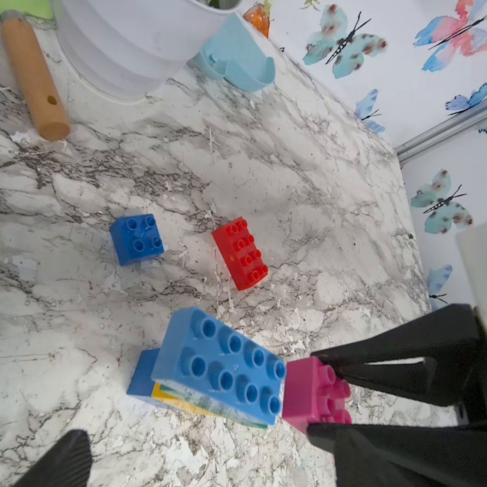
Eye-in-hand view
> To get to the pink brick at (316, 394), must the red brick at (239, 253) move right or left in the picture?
right
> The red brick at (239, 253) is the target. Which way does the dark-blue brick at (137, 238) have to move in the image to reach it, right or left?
right
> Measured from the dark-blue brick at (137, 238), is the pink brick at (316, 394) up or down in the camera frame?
down
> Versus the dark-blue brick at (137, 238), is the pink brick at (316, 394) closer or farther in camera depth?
closer
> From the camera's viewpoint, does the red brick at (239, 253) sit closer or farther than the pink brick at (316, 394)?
farther
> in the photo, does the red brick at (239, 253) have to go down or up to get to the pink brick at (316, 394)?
down
